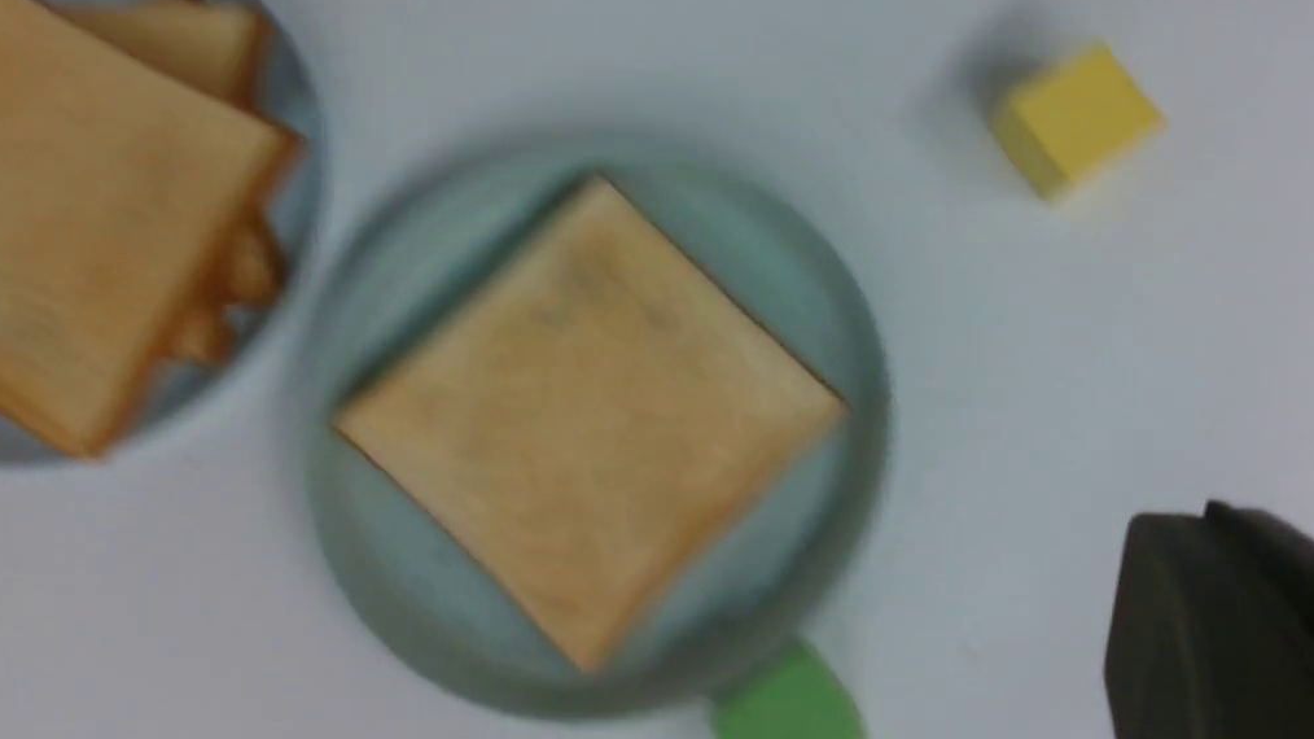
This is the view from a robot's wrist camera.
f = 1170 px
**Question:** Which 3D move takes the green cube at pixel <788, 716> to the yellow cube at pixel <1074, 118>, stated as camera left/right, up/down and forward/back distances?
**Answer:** Right 8.8 centimeters, then up 17.5 centimeters, then forward 1.8 centimeters.

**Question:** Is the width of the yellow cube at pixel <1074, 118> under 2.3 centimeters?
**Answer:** Nope.

